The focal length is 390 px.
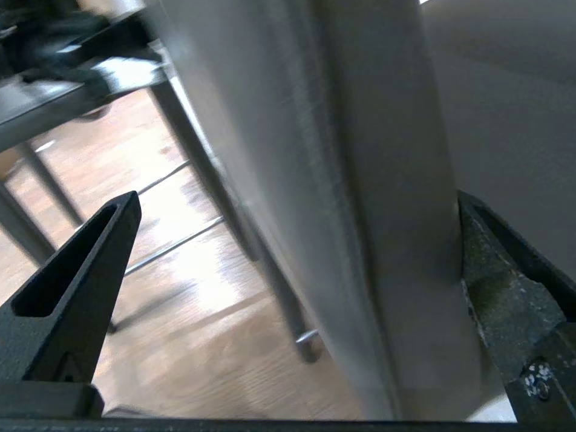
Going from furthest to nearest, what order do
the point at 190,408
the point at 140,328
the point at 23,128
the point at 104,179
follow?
the point at 104,179 > the point at 140,328 > the point at 190,408 > the point at 23,128

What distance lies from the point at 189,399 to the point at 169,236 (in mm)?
521

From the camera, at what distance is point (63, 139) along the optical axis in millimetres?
1954

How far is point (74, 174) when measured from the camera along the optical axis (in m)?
1.63

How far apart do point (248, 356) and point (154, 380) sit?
218 millimetres

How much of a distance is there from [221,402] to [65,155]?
5.081 ft

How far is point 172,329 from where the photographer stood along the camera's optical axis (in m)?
0.91

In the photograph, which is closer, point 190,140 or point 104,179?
point 190,140

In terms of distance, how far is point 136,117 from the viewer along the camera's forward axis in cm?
186.7

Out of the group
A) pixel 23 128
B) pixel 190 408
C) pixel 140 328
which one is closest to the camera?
pixel 23 128

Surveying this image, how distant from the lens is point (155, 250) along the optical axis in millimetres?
1126

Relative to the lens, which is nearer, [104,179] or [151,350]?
[151,350]

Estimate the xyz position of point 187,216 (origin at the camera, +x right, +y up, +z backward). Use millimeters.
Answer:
(-314, -1, -1201)

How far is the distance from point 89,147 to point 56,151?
0.759 ft

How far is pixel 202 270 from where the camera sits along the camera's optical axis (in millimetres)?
1025

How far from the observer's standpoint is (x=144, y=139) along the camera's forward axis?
1.67m

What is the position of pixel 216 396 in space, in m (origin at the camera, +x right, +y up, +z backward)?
(-0.143, -0.363, -0.770)

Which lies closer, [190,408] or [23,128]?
[23,128]

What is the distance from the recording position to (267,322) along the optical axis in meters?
0.86

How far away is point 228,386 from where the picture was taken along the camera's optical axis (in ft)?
2.56

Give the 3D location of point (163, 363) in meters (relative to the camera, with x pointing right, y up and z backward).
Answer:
(-0.279, -0.331, -0.851)

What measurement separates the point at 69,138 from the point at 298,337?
70.45 inches

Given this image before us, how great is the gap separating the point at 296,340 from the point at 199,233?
0.50 metres
